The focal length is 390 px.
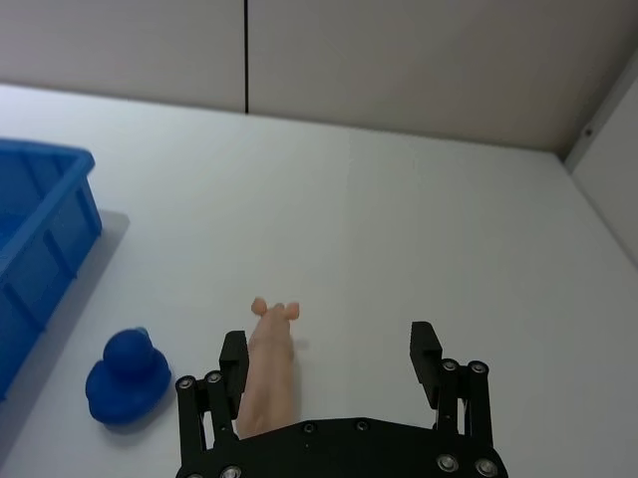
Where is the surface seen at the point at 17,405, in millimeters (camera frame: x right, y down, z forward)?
(-179, 99, 232)

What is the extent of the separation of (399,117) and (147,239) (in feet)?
1.146

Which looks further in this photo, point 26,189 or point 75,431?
point 26,189

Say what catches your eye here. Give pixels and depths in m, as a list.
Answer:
- pale pink pig doll (271, 361): 0.224 m
- rounded blue doll (126, 378): 0.223 m
- tabletop (419, 229): 0.396 m

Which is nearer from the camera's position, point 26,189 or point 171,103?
point 26,189

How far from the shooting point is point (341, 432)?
10.9 cm

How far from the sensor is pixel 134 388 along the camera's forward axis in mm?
225

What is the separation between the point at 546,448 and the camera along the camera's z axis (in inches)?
9.95

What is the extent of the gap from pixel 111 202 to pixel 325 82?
0.944ft

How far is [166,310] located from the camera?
0.293 m

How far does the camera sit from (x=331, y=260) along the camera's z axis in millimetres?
350

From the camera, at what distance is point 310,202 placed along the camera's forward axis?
0.402 m

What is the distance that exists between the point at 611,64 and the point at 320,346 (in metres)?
0.471

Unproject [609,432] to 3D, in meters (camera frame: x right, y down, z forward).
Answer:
(0.200, 0.133, 0.267)

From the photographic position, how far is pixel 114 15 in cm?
44.0

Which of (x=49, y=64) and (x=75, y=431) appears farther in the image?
(x=49, y=64)

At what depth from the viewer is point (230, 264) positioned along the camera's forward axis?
333 millimetres

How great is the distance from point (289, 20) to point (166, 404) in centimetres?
40.8
